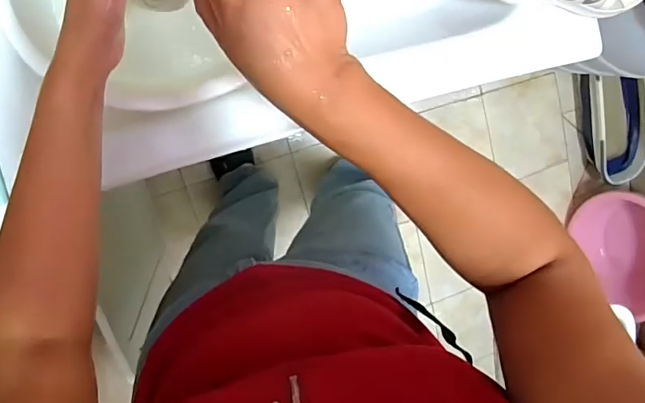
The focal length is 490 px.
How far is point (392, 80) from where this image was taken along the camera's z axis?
55.0 cm

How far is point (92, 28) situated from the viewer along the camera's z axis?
0.989ft

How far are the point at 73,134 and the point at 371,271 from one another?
40.1 cm

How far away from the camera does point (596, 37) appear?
550mm

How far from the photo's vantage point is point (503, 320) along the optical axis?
1.131 ft

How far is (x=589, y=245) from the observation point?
154.0 centimetres

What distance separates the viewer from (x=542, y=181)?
150.6 cm

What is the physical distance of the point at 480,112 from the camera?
139.1 cm

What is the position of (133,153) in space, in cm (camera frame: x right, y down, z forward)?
(-19.6, -4.9, 48.3)

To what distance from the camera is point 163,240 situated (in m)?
1.157

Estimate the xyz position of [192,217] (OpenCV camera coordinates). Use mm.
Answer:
(-334, 42, 1244)

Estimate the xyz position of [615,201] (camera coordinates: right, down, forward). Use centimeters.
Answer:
(101.7, 1.5, 148.4)

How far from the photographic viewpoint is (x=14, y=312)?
28.8cm
